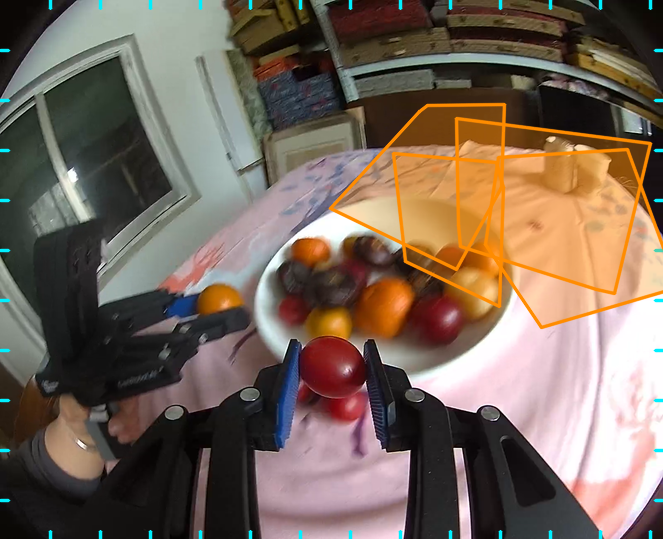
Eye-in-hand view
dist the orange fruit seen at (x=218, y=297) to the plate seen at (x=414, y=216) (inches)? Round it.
Approx. 10in.
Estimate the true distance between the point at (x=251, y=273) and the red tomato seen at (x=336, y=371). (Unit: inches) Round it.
Approx. 11in.
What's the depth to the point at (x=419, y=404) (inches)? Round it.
Approx. 3in.
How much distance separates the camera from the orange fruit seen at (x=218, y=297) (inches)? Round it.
Approx. 7in.
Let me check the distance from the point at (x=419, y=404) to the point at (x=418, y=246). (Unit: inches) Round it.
Approx. 8in.
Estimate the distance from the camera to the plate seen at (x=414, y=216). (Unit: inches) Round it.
Approx. 12in.
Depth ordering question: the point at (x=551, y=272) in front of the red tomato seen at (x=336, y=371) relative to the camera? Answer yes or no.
No.
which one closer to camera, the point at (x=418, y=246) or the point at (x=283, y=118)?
The point at (x=418, y=246).
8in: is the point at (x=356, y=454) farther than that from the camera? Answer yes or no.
No.
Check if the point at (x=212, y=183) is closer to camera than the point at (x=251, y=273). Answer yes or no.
No.
